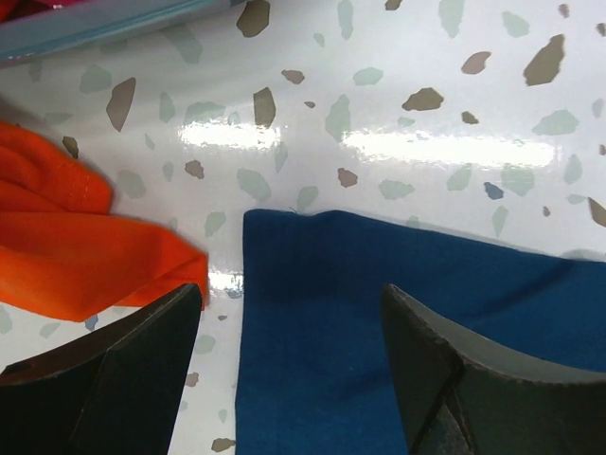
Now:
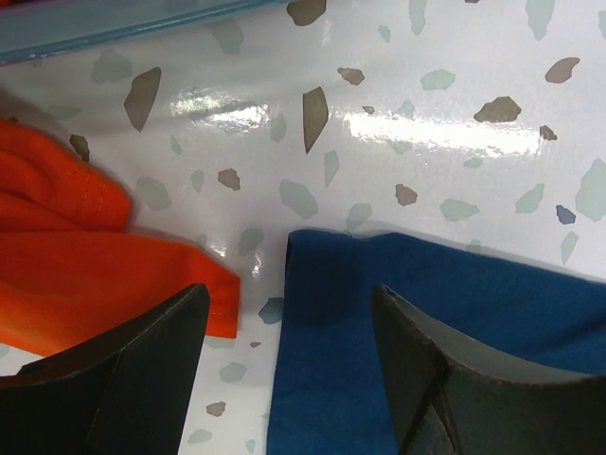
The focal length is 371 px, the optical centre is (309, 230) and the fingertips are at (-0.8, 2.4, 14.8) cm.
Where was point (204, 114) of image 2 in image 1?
[172, 114]
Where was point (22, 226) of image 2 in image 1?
[17, 207]
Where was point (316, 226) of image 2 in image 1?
[271, 207]
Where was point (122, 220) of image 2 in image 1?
[105, 206]
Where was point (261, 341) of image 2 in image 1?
[227, 314]
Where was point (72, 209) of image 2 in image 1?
[61, 195]
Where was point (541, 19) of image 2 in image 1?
[452, 20]
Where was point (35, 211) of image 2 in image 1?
[29, 196]
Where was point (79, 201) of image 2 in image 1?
[67, 189]
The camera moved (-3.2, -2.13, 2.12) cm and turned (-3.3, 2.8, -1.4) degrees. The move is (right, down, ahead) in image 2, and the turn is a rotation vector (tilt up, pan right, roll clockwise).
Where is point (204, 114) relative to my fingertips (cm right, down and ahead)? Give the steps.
In image 1: (172, 114)
Lens distortion: small
With the camera's turn undone = (172, 114) rotated by (3.3, -2.8, 1.4) degrees = (151, 84)
Parallax in x = 151 − 204 = -53 px
Pixels from centre = 151 − 309 = -158 px
Depth = (focal length × move right − pixels from centre × move ahead) ÷ parallax = (371 × (-3.2) − (-158) × 2.12) ÷ (-53) = (-1187.2 − (-334.96)) ÷ (-53) = -852.24 ÷ (-53) = 16.1 cm
Right of the camera = (x − centre x) × depth ÷ focal length = (204 − 309) × 16.1 ÷ 371 = -4.6 cm
Down from the camera = (y − centre y) × depth ÷ focal length = (114 − 230) × 16.1 ÷ 371 = -5.0 cm
From the fingertips = (right, down, depth) − fingertips = (-4.6, -5.0, 16.1) − (-0.8, 2.4, 14.8) = (-3.8, -7.4, 1.3) cm
Between the fingers? no
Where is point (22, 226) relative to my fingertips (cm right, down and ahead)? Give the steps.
In image 1: (17, 207)
Lens distortion: small
With the camera's turn undone = (17, 207) rotated by (3.3, -2.8, 1.4) degrees = (-14, 176)
Parallax in y = 176 − 226 = -50 px
Pixels from centre = 176 − 230 = -54 px
Depth = (focal length × move down − pixels from centre × move ahead) ÷ parallax = (371 × (-2.13) − (-54) × 2.12) ÷ (-50) = (-790.23 − (-114.48)) ÷ (-50) = -675.75 ÷ (-50) = 13.5 cm
Right of the camera ≈ -10.6 cm
Down from the camera ≈ -0.2 cm
From the fingertips = (right, down, depth) − fingertips = (-10.6, -0.2, 13.5) − (-0.8, 2.4, 14.8) = (-9.8, -2.6, -1.3) cm
Between the fingers? no
